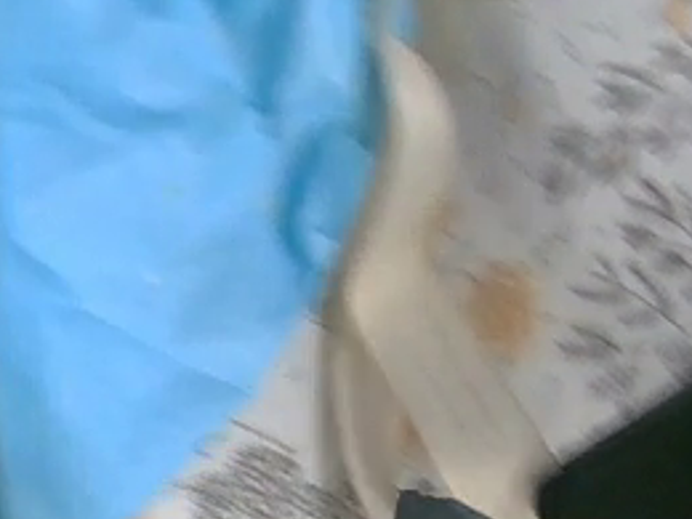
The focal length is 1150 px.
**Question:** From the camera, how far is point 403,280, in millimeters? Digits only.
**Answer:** 310

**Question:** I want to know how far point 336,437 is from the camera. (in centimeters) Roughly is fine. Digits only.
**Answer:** 31

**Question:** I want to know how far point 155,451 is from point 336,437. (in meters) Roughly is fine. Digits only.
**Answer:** 0.10

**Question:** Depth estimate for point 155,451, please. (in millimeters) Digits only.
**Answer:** 221

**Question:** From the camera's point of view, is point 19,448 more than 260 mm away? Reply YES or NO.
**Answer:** NO

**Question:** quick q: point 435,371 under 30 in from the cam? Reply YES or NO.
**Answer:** YES

